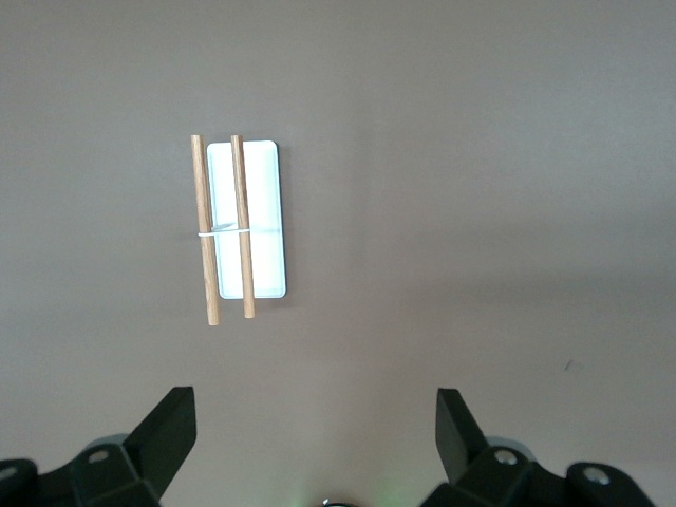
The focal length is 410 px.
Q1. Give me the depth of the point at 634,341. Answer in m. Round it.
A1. 0.64 m.

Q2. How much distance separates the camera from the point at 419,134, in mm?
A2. 604 mm.

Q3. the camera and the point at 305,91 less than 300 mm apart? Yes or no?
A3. No.

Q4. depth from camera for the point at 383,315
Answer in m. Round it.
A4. 0.65 m.

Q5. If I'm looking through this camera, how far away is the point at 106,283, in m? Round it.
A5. 0.67 m.

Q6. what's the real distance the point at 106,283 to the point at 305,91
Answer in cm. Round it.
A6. 45 cm.

